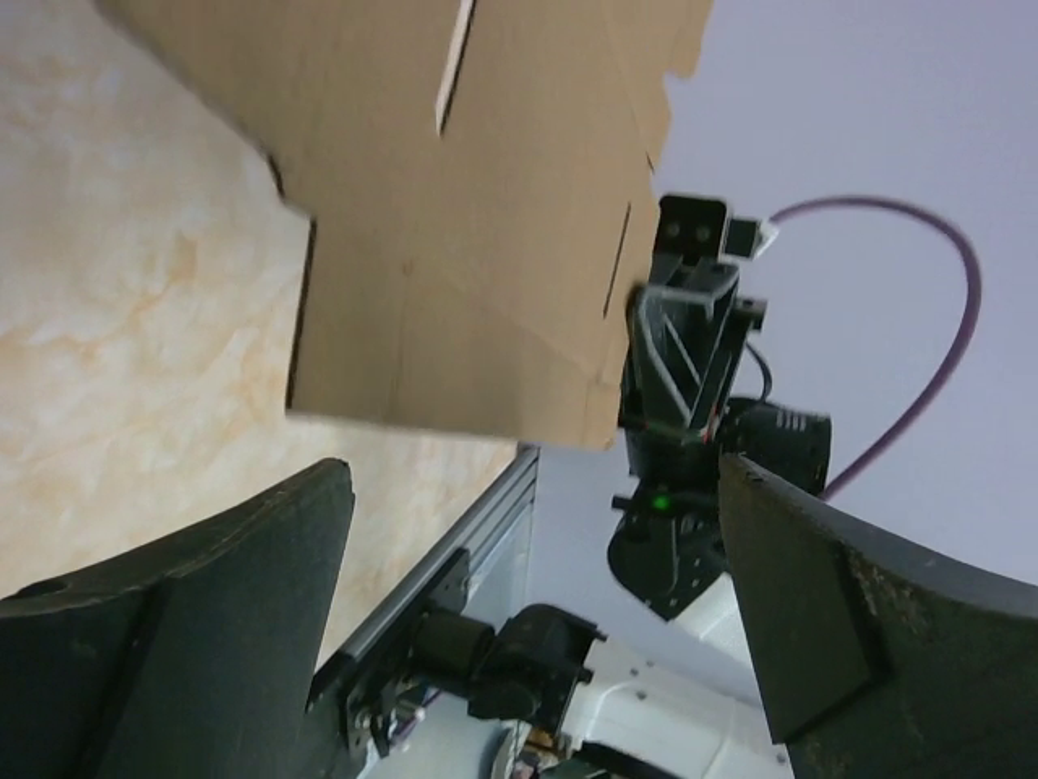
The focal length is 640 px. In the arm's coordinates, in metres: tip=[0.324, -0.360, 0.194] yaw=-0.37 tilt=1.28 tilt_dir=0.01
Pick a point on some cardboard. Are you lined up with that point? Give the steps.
Cardboard: pixel (480, 206)
Going straight down, the gripper lands at: (13, 371)
Error right in the picture ≈ -0.004 m
Error up in the picture ≈ 0.062 m
Picture right, in the arm's axes = (cos(yaw), sin(yaw)) = (cos(-0.37), sin(-0.37)) = (0.932, -0.362)
Picture up, in the arm's axes = (-sin(yaw), cos(yaw)) = (0.362, 0.932)
Move = error right · picture right + error up · picture up = -0.004 · (0.932, -0.362) + 0.062 · (0.362, 0.932) = (0.019, 0.059) m
New position = tip + move = (0.324, -0.360) + (0.019, 0.059) = (0.343, -0.301) m
Length of the move = √(0.019² + 0.059²) = 0.062 m
Lined up (within 0.02 m)? 0.062 ≥ 0.02, so no
